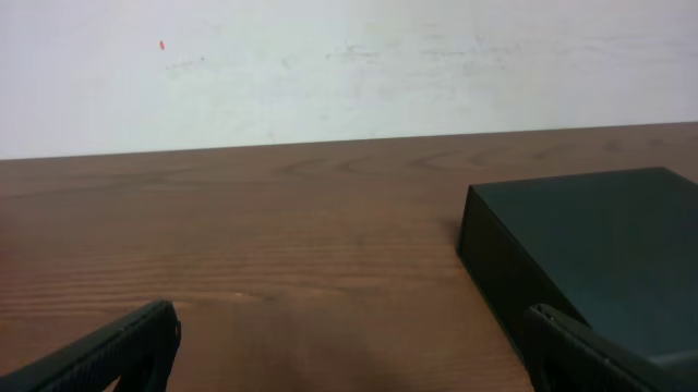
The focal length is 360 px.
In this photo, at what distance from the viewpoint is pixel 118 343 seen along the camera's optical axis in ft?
0.24

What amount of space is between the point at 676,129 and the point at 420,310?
658 mm

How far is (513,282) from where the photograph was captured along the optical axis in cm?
26.2

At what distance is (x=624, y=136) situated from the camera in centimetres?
60.7

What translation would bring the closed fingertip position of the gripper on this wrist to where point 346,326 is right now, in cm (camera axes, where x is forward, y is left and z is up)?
(19.7, 0.4, -7.4)

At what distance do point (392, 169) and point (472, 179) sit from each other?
114 mm

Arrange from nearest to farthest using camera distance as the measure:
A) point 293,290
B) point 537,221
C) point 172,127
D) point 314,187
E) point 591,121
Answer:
point 537,221 → point 293,290 → point 314,187 → point 172,127 → point 591,121

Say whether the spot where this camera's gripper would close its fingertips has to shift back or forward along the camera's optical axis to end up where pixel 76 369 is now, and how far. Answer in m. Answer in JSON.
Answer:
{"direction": "back", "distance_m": 0.034}

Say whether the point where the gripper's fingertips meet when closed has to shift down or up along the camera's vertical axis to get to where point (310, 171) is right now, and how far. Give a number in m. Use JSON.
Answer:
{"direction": "up", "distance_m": 0.070}

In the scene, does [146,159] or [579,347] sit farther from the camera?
[146,159]

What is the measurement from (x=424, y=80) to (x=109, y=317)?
1.660 feet

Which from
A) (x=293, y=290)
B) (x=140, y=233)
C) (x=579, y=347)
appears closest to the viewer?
(x=579, y=347)

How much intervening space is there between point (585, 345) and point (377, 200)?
1.254 feet

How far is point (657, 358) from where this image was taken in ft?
0.57

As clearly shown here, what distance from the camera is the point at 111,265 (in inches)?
14.09

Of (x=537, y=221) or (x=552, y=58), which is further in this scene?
(x=552, y=58)

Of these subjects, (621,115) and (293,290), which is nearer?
(293,290)

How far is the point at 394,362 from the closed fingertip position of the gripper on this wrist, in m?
0.19

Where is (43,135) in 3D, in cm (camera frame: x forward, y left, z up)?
(55.7, 49.1, 9.7)

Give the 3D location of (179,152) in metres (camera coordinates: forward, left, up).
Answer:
(0.588, 0.288, 0.073)

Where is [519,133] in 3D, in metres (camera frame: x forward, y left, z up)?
(0.625, -0.297, 0.112)

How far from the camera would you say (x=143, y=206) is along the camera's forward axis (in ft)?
1.49

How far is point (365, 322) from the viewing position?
0.29 metres

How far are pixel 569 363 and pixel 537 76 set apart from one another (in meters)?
0.61

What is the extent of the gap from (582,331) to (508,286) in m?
0.21

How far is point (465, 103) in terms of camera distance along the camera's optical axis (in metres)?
0.59

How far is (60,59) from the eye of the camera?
503 mm
